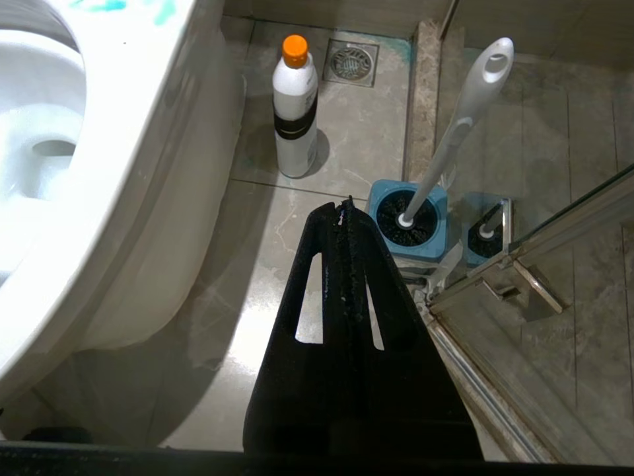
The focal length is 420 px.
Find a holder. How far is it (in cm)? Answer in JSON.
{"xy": [408, 221], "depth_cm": 56.2}
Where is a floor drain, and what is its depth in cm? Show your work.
Location: (351, 62)
Opposite edges: (326, 59), (376, 66)
Apparent span = sqrt((376 - 326)**2 + (66 - 59)**2) = 50 px
True span ~ 10.0 cm
Depth = focal length * true span / apparent span = 420 * 10.0 / 50 = 84.0 cm
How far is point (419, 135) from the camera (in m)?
0.755
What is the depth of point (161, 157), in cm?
36.6
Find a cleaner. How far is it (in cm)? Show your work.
Location: (293, 112)
Opposite edges: (273, 106), (317, 106)
Apparent span = 317 - 273 = 44 px
True span ~ 6.3 cm
Depth = focal length * true span / apparent span = 420 * 6.3 / 44 = 60.1 cm
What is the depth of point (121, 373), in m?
0.648
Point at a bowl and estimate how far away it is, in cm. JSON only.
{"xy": [137, 131], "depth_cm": 32.1}
